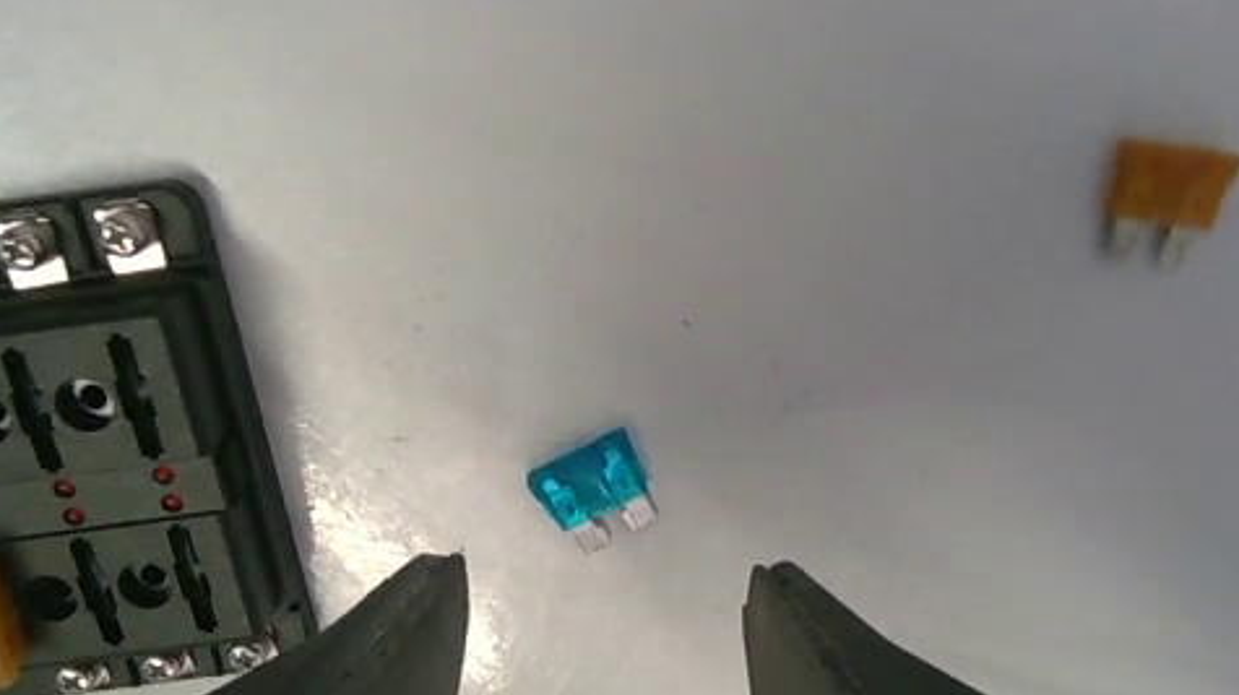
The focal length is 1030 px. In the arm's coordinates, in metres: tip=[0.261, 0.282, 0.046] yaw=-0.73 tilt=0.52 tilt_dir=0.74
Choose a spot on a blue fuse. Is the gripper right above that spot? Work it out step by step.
Blue fuse: at (592, 485)
Where the gripper would land: (582, 498)
Gap right in the picture: about 0.002 m
Gap up in the picture: about 0.002 m
Picture right, in the arm's axes = (cos(yaw), sin(yaw)) = (cos(-0.73), sin(-0.73)) = (0.745, -0.667)
Picture up, in the arm's axes = (-sin(yaw), cos(yaw)) = (0.667, 0.745)
Move = gap right * picture right + gap up * picture up = 0.002 * (0.745, -0.667) + 0.002 * (0.667, 0.745) = (0.003, 0.000) m
New position = tip + move = (0.261, 0.282) + (0.003, 0.000) = (0.264, 0.282) m
Distance to move = sqrt(0.003^2 + 0.000^2) = 0.003 m
Lined up (within 0.02 m)? 0.003 < 0.02, so yes
